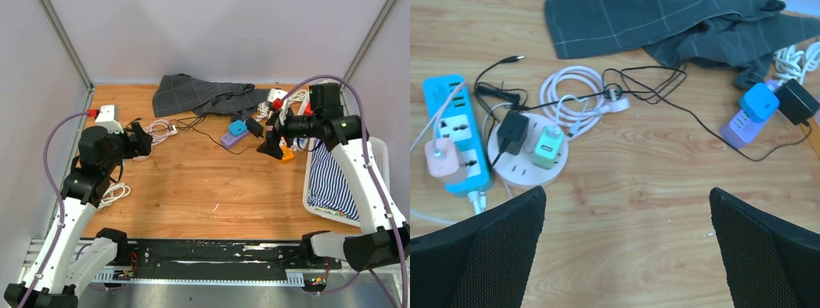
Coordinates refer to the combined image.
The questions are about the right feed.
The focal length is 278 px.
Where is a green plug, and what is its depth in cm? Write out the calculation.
Location: (548, 146)
Edges: (537, 142), (559, 150)
Size in pixels = √((559 - 537)² + (150 - 142)²) = 23 px
Real size ≈ 2.6 cm
Depth = focal length · real size / size in pixels = 278 · 2.6 / 23 = 31.4 cm
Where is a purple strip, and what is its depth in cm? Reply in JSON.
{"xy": [736, 129], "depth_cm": 46.5}
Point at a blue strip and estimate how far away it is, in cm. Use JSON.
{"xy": [459, 122], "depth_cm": 35.0}
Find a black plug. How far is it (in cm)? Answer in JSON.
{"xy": [512, 129], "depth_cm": 31.4}
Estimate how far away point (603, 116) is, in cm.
44.1
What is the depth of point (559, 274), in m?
0.354
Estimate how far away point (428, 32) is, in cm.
40.7
